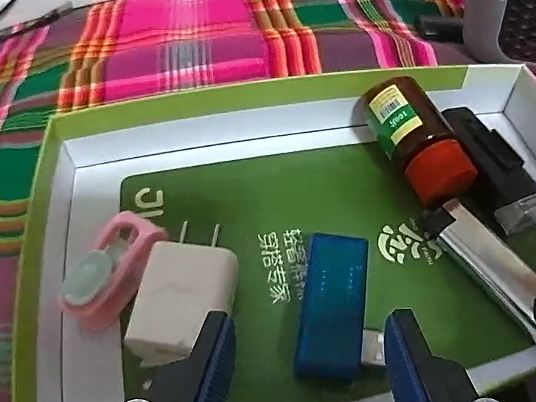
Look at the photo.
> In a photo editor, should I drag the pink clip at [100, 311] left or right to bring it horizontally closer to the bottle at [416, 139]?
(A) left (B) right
B
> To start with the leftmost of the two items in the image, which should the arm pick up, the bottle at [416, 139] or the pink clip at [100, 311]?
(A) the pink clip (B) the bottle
A
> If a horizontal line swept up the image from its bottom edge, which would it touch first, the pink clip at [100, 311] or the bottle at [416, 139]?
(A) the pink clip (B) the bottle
A
